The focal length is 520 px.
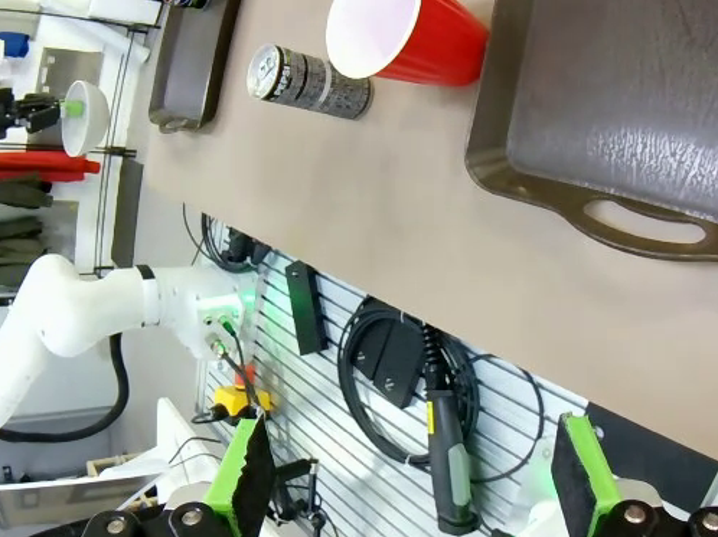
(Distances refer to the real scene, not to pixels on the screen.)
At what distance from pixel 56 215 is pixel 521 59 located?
14.124ft

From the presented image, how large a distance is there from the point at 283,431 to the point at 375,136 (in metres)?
0.61

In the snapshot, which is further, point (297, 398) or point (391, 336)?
point (297, 398)

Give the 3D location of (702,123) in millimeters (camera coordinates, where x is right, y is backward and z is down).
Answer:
(212, -268, -93)

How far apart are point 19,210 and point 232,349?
357.5 cm

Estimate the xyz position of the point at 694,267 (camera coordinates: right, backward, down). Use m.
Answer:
(0.209, -0.282, -0.002)

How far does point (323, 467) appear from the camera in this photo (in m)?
0.82

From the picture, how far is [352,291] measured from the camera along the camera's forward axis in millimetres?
753

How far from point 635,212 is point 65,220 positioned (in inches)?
173.45

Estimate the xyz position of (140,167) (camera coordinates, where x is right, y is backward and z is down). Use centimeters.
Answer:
(-179.3, -398.7, -82.3)

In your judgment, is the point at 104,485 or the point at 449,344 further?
the point at 104,485

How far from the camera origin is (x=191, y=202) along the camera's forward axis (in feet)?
2.76

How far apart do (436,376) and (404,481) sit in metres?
0.20

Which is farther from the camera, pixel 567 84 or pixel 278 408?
pixel 278 408

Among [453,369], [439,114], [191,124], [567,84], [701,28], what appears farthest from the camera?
[191,124]

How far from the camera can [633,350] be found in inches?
12.35

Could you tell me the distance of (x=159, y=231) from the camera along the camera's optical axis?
3568 millimetres

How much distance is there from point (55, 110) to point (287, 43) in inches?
14.98

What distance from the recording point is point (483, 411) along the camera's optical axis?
584 mm

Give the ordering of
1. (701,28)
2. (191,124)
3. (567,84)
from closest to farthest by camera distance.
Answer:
(701,28) < (567,84) < (191,124)

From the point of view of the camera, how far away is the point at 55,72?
3.41 m

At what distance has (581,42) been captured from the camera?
0.33 m

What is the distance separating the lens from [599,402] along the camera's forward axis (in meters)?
0.33
